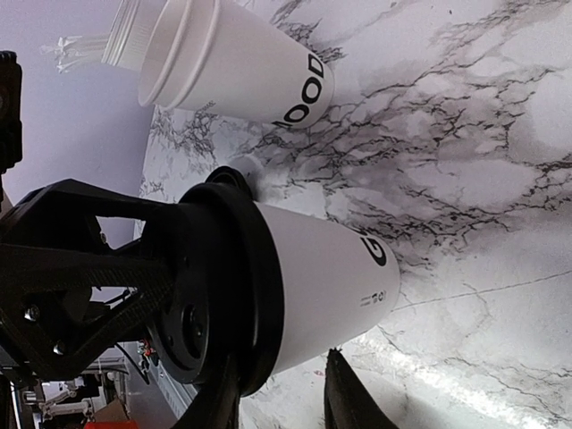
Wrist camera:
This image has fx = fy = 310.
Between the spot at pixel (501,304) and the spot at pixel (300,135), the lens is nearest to the spot at pixel (501,304).
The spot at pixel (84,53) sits 0.296 meters from the camera.
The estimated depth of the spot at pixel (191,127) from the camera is 0.433 meters.
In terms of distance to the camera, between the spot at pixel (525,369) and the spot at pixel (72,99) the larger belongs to the spot at pixel (72,99).
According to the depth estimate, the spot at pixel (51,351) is 0.096 meters from the camera.
